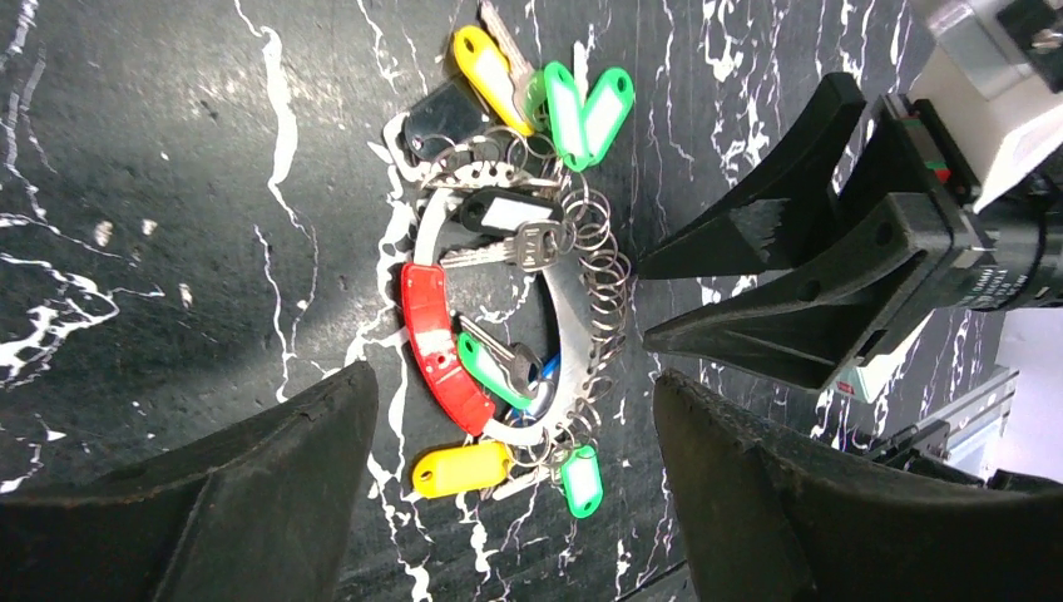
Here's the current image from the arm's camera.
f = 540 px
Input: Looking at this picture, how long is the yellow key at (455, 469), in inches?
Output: 1.8
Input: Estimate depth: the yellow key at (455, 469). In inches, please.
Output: 9.5
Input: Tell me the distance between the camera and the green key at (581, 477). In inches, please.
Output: 11.5
